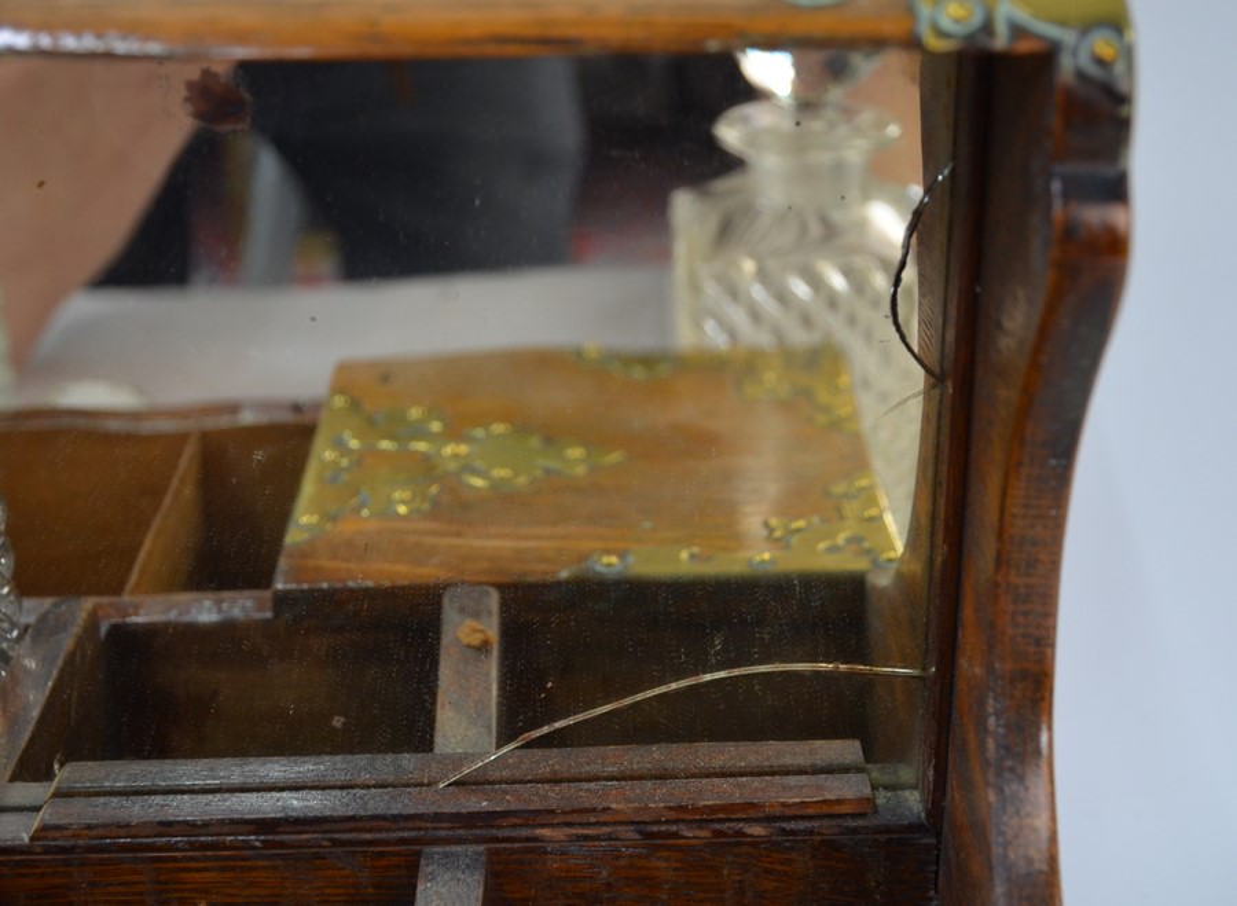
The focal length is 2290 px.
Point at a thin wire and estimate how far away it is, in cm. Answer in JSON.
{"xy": [674, 686], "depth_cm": 41.8}
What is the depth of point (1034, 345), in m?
0.35
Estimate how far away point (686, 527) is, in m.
0.43
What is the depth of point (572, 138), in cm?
43.5
